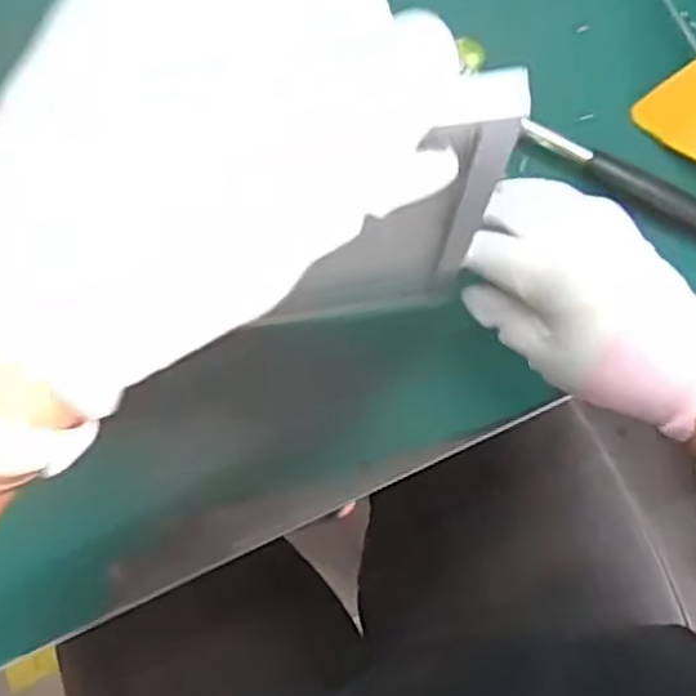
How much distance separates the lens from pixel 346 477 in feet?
1.55

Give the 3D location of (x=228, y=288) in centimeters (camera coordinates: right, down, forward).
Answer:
(-3.3, -1.6, 22.5)

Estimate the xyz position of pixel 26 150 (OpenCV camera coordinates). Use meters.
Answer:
(-0.076, -0.047, 0.192)

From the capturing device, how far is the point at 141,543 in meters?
0.45

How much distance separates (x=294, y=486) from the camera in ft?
1.54

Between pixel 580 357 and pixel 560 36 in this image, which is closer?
pixel 580 357

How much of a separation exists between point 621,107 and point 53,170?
0.43 metres

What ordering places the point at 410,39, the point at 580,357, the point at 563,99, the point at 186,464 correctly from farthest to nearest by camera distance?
the point at 563,99 → the point at 186,464 → the point at 580,357 → the point at 410,39

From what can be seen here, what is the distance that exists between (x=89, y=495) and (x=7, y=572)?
0.06 m

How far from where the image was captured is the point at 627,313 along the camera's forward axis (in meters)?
0.39

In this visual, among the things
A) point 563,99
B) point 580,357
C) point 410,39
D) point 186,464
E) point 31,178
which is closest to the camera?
point 31,178

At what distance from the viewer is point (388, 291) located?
0.47 m

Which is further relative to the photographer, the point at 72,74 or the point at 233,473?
the point at 233,473

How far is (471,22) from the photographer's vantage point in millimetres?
570

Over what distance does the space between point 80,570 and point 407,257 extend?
0.823ft

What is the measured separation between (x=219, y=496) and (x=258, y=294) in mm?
258

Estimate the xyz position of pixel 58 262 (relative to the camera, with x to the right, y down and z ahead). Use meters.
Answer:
(-0.072, -0.021, 0.200)

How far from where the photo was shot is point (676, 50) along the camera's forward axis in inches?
21.26

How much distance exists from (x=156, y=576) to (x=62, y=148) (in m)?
0.31

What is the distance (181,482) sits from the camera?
45.8 cm

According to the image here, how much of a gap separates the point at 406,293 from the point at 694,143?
0.691 ft

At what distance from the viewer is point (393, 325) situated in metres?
0.47

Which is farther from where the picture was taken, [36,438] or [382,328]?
[382,328]
